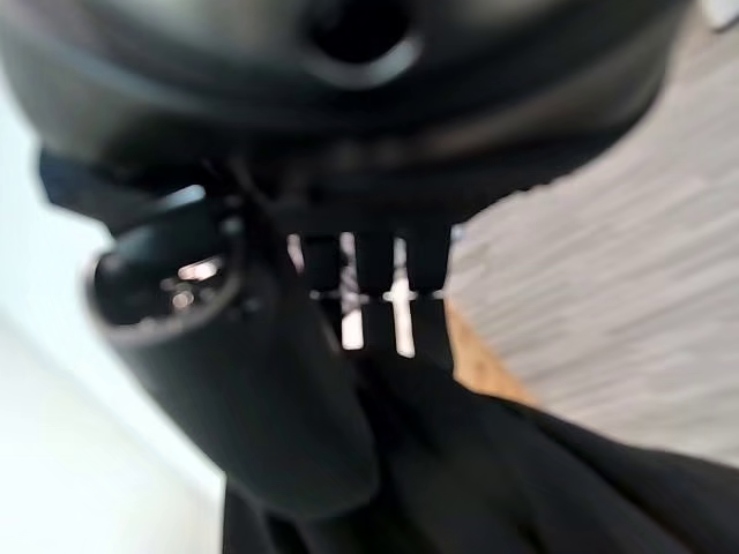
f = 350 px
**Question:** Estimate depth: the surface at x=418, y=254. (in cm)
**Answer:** That's 12.7cm.

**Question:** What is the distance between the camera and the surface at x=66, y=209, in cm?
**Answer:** 6.9cm or so.

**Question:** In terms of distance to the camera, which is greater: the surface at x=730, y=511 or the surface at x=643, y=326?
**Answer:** The surface at x=643, y=326 lies farther out.

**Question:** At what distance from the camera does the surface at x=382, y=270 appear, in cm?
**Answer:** It's roughly 13.2cm from the lens.

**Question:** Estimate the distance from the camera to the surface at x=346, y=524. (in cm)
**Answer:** Somewhere near 9.3cm.

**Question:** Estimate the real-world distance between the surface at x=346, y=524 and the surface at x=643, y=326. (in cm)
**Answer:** My estimate is 126.0cm.

